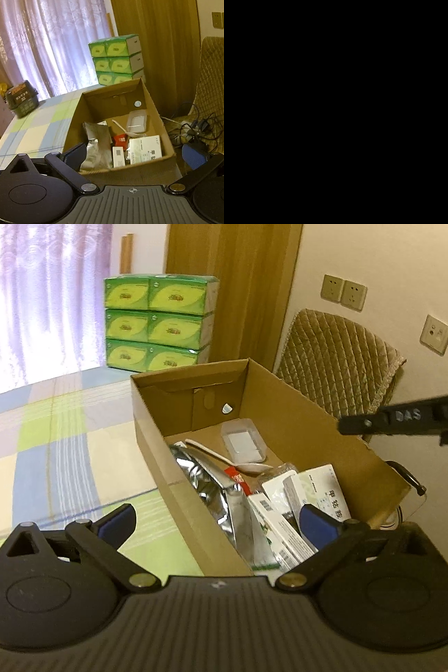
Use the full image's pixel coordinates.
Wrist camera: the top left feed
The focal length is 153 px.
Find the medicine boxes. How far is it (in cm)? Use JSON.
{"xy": [145, 149], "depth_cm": 32.1}
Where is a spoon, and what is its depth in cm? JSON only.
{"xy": [132, 134], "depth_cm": 44.1}
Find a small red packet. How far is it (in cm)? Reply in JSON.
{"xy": [120, 139], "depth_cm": 42.0}
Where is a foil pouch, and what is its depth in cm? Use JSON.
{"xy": [98, 141], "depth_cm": 34.3}
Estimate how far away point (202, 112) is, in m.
0.863
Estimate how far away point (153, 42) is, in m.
0.769
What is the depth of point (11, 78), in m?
1.361
